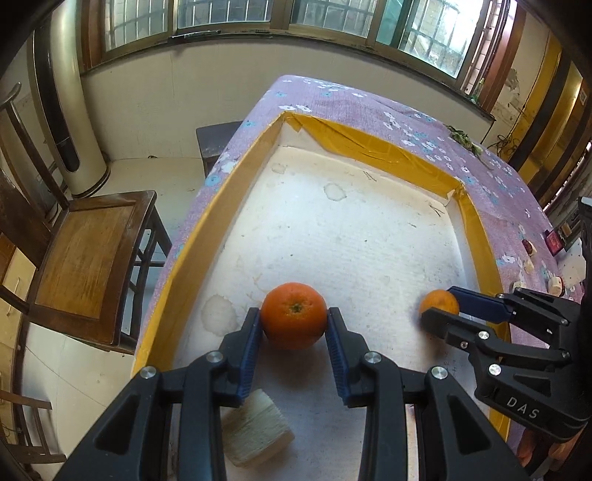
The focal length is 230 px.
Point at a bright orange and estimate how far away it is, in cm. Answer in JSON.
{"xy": [294, 326], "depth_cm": 10.1}
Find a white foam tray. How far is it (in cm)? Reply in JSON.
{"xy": [333, 229], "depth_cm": 17.5}
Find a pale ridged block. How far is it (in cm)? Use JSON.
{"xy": [255, 429], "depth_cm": 7.0}
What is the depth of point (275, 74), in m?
0.885
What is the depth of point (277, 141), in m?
0.212
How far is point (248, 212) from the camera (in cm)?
16.7
